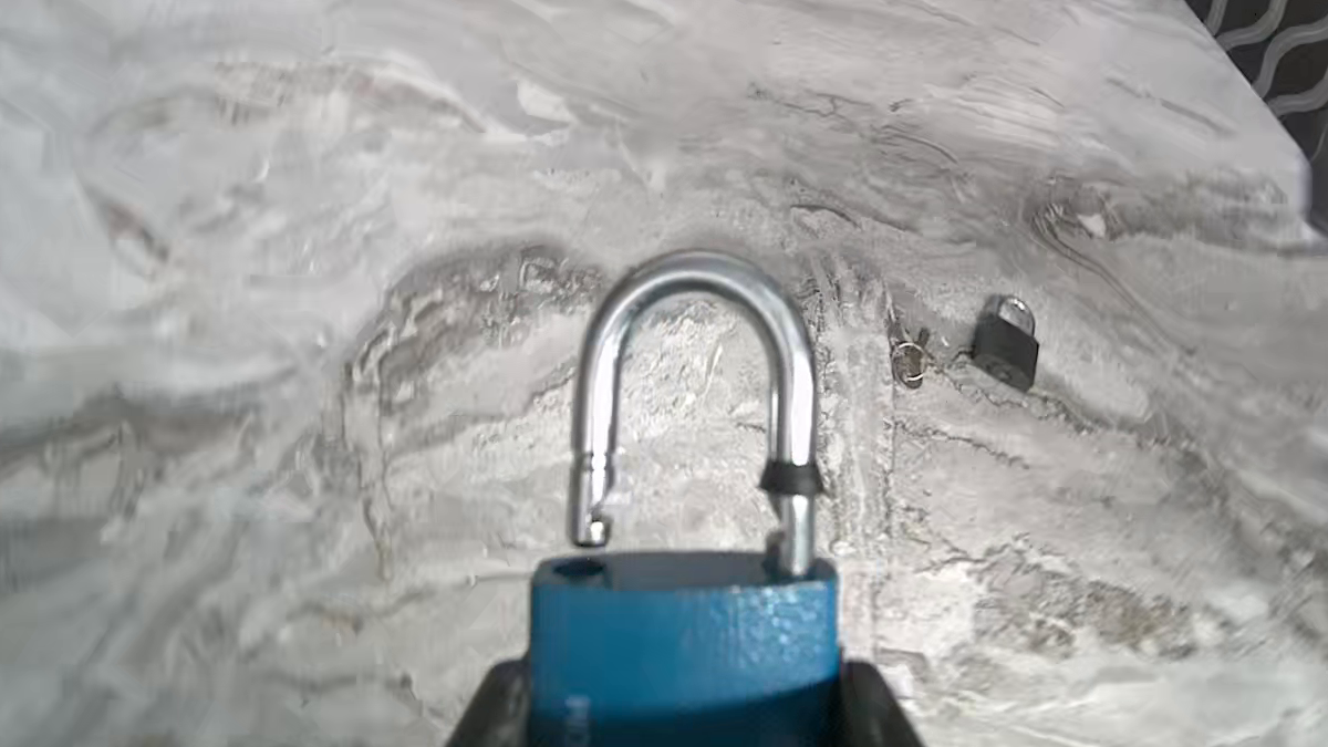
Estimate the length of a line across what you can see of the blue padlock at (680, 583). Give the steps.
Physical size ≈ 3.6 cm
Edges: (532, 583), (836, 583)
Size in the image = 836 - 532 = 304 px
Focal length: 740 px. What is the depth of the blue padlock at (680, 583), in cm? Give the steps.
Distance = focal length × physical size / size in the image = 740 × 3.6 / 304 = 8.8 cm
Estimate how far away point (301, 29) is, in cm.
36.3
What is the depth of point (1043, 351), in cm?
41.0
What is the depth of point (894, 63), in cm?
50.7
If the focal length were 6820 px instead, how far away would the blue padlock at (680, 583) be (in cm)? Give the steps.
Distance = focal length × physical size / size in the image = 6820 × 3.6 / 304 = 80.8 cm
